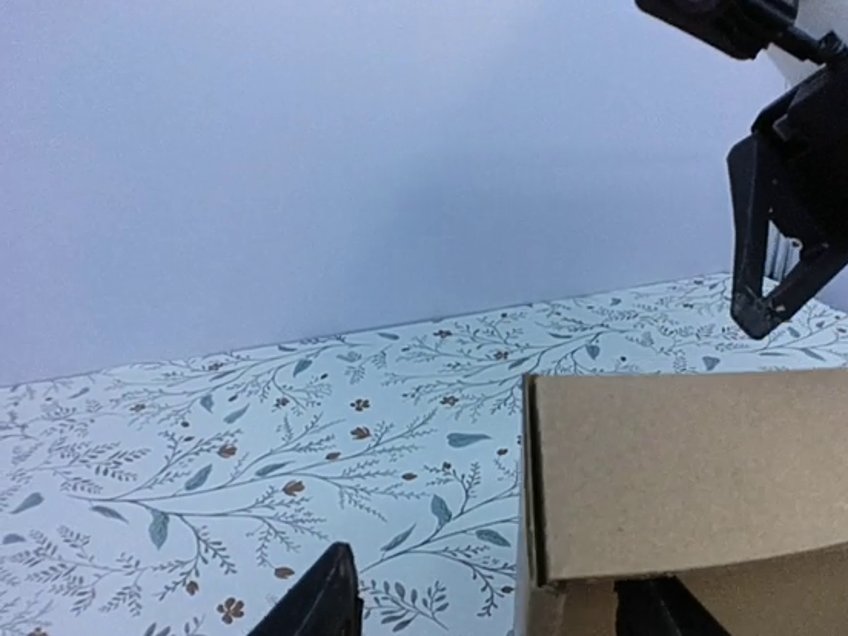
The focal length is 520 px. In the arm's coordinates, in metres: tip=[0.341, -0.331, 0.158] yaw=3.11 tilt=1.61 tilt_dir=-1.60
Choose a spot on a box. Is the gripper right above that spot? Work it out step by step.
Box: at (810, 501)
Where the gripper would land: below the picture
Gap right in the picture ≈ 0.060 m
Gap up in the picture ≈ -0.006 m, after correcting for the viewing angle (in raw pixels, the point is above the landing spot)
Picture right, in the arm's axes = (cos(yaw), sin(yaw)) = (cos(3.11), sin(3.11)) = (-1.000, 0.032)
Picture up, in the arm's axes = (-sin(yaw), cos(yaw)) = (-0.032, -1.000)
Move = gap right · picture right + gap up · picture up = 0.060 · (-1.000, 0.032) + (-0.006) · (-0.032, -1.000) = (-0.060, 0.008) m
New position = tip + move = (0.341, -0.331) + (-0.060, 0.008) = (0.281, -0.323) m
Length of the move = √((-0.060)² + 0.008²) = 0.061 m
Lined up (within 0.02 m)? 0.061 ≥ 0.02, so no
